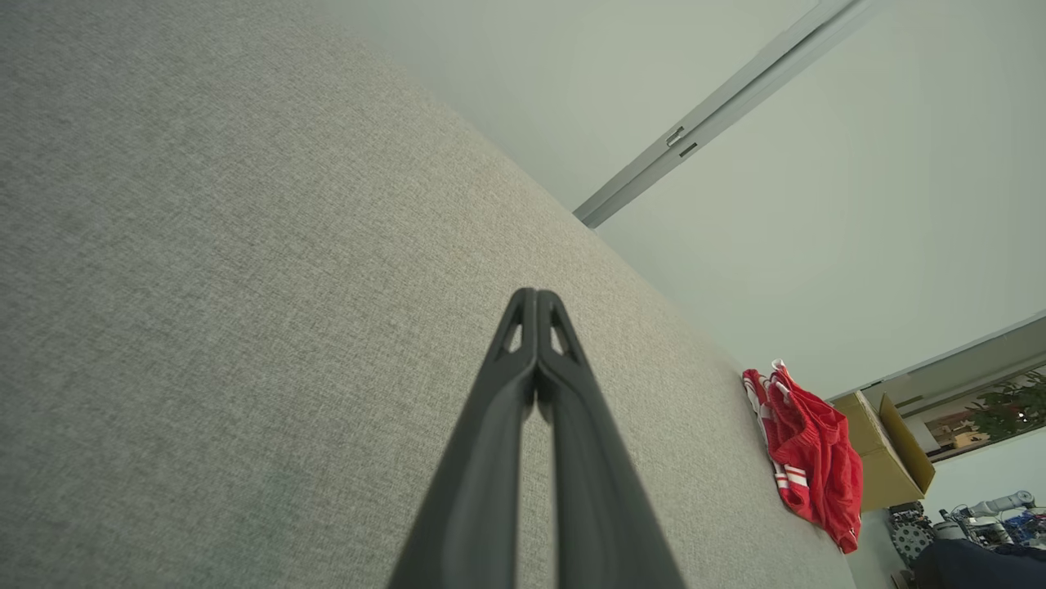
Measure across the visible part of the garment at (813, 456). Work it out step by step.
True size ≈ 9.0 cm
Opposite edges: (774, 469), (851, 444)
Apparent size = √((851 − 774)² + (469 − 444)²) = 81 px
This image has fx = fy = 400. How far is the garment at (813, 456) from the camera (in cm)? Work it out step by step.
Distance from the camera = focal length × true size ÷ apparent size = 400 × 9.0 ÷ 81 = 44.4 cm
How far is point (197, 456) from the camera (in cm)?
13.5
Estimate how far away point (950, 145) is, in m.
0.725
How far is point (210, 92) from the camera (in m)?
0.212
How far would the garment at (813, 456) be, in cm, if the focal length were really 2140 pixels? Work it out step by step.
Distance from the camera = focal length × true size ÷ apparent size = 2140 × 9.0 ÷ 81 = 237.8 cm
